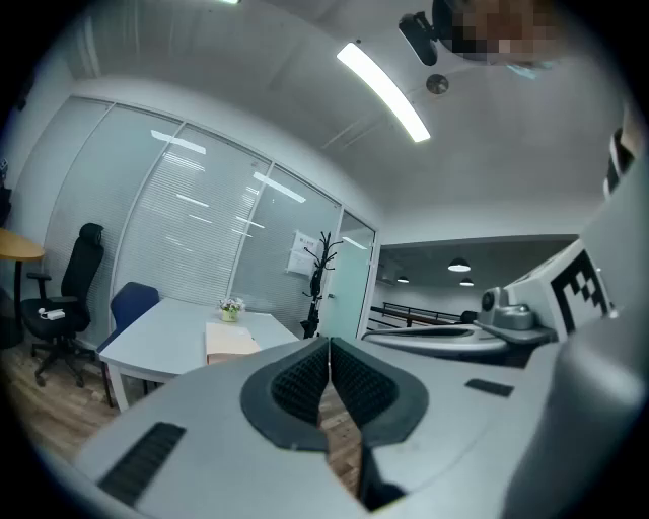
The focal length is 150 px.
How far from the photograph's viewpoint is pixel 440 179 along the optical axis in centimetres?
201.6

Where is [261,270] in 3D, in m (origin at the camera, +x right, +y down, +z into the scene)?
(-0.643, 0.105, 1.425)

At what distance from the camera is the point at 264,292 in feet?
4.715

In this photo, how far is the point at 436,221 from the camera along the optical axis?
6.403 ft

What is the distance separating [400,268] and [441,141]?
511.0cm

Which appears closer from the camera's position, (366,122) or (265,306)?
(265,306)

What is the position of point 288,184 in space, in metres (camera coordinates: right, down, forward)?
(-0.435, -0.852, 1.610)

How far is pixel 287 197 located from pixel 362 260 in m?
1.488

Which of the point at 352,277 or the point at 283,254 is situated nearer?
the point at 283,254

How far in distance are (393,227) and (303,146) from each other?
1932 mm

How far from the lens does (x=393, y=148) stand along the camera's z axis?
6.921 ft

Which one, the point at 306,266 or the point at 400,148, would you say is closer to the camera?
the point at 306,266

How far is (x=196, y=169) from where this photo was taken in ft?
3.335

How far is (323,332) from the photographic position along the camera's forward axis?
83.38 inches

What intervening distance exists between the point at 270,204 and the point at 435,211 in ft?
7.626

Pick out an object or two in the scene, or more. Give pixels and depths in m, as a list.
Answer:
- folder (229, 341): 0.578 m

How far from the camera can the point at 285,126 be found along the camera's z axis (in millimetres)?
1553

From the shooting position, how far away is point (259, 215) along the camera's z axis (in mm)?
1418
